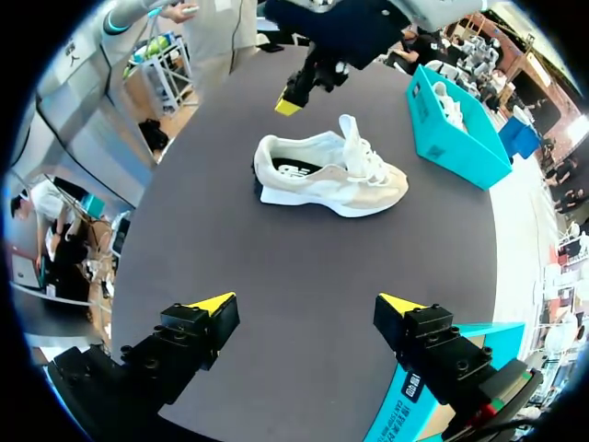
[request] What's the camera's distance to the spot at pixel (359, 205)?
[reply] It's roughly 32.9 cm from the lens.
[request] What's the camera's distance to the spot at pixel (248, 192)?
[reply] It's roughly 36.2 cm from the lens.
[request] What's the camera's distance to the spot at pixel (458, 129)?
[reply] It's roughly 29.5 cm from the lens.
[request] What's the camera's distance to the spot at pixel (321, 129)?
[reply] It's roughly 42.6 cm from the lens.
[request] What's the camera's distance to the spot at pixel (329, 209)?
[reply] It's roughly 36.2 cm from the lens.
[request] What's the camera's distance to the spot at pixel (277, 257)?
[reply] It's roughly 32.8 cm from the lens.
